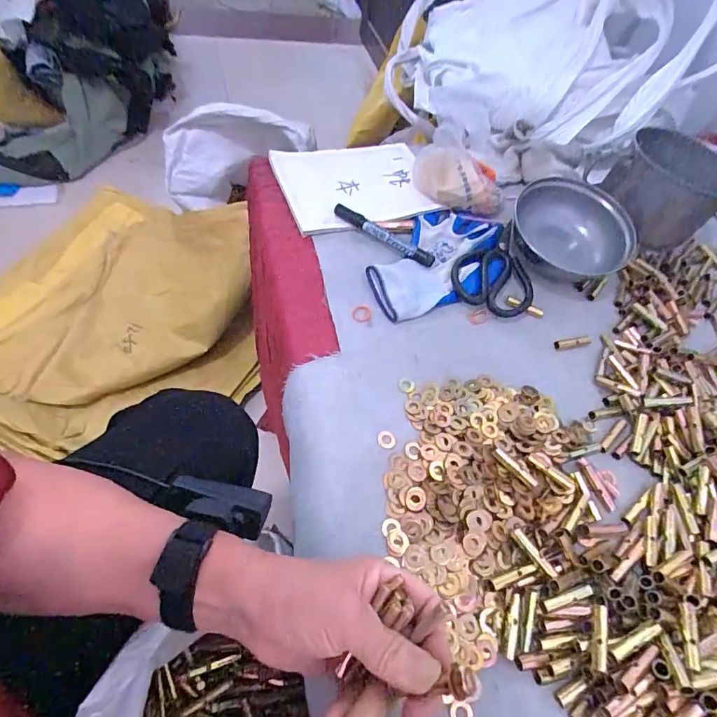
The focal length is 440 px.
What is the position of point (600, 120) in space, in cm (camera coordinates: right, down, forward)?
(32.5, -31.9, 59.4)

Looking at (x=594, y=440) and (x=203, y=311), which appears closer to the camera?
(x=594, y=440)

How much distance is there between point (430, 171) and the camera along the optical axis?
1.713 ft

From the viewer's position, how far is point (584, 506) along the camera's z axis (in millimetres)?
382

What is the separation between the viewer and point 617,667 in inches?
11.88

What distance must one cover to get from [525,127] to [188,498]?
58.8cm

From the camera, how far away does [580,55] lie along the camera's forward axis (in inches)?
23.98

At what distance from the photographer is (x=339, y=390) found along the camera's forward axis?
407 mm

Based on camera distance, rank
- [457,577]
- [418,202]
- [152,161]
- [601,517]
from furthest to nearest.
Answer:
[152,161] → [418,202] → [601,517] → [457,577]

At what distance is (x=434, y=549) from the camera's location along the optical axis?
34.9cm

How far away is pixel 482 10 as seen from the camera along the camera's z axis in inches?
30.28

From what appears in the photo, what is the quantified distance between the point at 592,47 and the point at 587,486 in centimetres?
61.8

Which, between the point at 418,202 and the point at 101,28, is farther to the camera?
the point at 101,28

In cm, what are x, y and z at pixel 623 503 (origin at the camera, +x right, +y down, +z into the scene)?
(23.7, 12.9, 39.5)

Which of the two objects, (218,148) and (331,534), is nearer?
(331,534)

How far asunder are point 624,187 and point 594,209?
0.10 meters

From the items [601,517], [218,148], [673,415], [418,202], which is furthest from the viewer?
[218,148]

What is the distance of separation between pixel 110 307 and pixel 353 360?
0.57m

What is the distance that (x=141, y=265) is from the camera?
2.623ft

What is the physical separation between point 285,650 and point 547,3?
0.93 metres

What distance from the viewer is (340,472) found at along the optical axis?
1.214 feet

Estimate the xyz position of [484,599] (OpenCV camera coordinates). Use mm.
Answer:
(95, 183, 336)

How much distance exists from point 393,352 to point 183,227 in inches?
20.39
